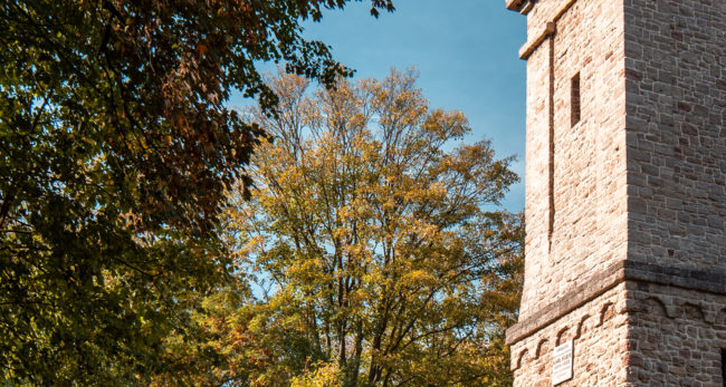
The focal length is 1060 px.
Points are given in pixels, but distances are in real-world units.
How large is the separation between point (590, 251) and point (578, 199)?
1.04 metres

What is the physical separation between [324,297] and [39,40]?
14915 mm

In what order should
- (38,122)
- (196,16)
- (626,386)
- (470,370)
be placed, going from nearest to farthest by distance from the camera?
1. (196,16)
2. (38,122)
3. (626,386)
4. (470,370)

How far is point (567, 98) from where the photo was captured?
16316mm

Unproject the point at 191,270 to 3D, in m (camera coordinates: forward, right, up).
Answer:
(8.68, -1.38, -0.63)

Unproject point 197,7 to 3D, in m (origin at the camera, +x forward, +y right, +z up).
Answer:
(6.84, -1.03, 1.16)

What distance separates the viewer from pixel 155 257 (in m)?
8.41

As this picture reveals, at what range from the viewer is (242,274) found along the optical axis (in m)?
22.8

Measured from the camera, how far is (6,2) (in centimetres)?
749

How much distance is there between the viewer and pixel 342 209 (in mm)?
22762

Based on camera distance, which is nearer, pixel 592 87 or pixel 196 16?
pixel 196 16

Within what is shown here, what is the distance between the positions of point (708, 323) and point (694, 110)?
10.2 feet

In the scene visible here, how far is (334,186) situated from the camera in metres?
23.6

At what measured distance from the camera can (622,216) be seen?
13.8 metres

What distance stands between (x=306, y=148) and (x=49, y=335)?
15.3 metres

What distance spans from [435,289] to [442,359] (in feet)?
5.00

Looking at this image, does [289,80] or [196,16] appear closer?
[196,16]

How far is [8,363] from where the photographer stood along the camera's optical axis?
9.29 metres

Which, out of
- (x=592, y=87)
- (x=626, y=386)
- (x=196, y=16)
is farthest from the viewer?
(x=592, y=87)

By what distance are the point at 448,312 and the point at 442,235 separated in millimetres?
1650

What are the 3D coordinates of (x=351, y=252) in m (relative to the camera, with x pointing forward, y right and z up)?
(22.34, -0.23, -1.25)

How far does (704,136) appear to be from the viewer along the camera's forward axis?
14637mm

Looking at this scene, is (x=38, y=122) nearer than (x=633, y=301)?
Yes
